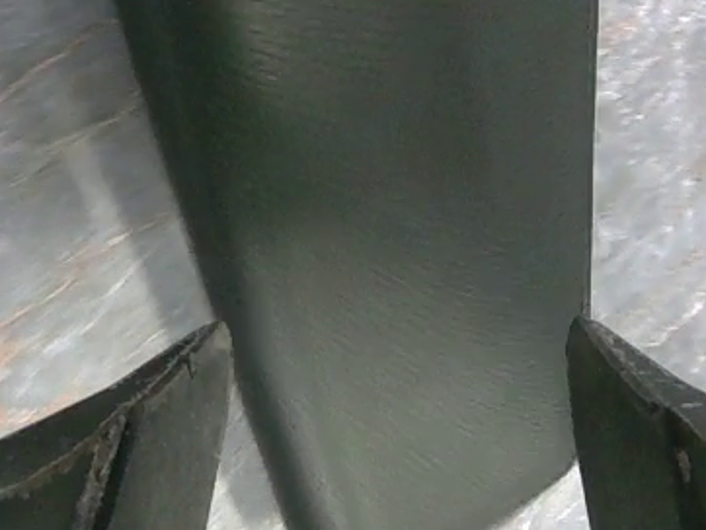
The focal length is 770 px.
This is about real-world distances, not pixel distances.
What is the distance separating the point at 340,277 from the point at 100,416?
8.9cm

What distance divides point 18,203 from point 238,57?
5.6 centimetres

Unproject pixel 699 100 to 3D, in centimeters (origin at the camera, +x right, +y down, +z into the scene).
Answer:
(12.8, -6.1, 27.2)

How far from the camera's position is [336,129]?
0.543 ft

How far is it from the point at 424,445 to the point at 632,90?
0.136 metres

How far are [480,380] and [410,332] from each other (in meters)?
0.037

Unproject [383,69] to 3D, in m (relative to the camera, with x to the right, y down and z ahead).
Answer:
(0.007, -0.043, 0.165)

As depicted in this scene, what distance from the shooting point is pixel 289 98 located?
6.17 inches

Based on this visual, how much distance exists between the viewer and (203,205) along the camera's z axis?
164mm

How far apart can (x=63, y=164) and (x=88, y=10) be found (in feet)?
0.105

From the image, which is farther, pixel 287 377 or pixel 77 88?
pixel 287 377

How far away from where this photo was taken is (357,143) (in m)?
0.169

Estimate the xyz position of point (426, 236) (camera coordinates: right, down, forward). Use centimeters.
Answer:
(1.9, -0.7, 19.1)

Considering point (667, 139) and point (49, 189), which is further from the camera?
point (667, 139)

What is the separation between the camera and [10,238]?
6.45 inches

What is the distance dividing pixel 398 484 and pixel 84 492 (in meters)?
0.150

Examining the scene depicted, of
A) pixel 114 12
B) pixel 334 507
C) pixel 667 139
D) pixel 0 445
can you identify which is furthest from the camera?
pixel 667 139

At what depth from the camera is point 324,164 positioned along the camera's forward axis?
16.7 cm

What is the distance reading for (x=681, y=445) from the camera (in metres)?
0.087

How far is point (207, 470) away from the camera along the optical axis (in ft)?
0.432

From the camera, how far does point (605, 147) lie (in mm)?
253

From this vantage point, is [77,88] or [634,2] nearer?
[77,88]

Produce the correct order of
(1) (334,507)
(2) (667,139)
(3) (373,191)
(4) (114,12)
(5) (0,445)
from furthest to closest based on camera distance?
(2) (667,139)
(1) (334,507)
(3) (373,191)
(4) (114,12)
(5) (0,445)
